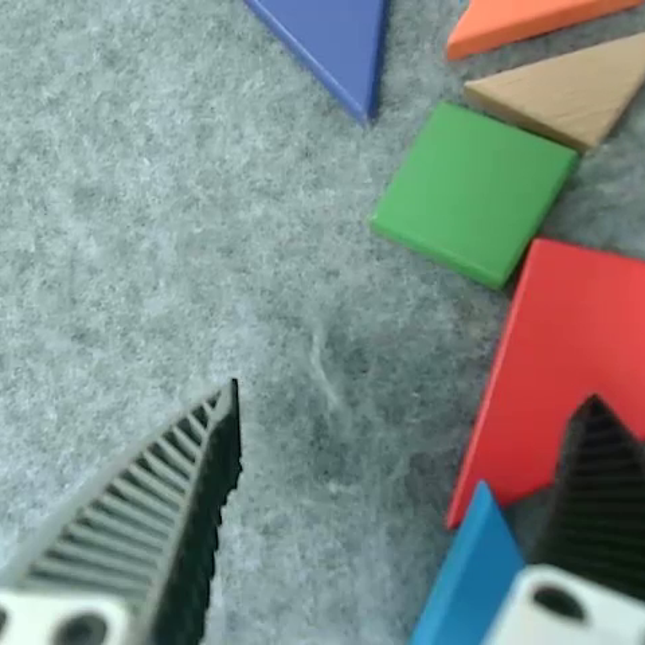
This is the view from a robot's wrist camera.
**Question:** I'm curious how wide the green square is.
**Answer:** About 3.4 cm.

**Question:** For this image, determine the depth of the tan triangle at [570, 97].
**Answer:** About 14.0 cm.

**Question:** how far apart the tan triangle at [570, 97] and the green square at [475, 188]
**Answer:** About 3.0 cm.

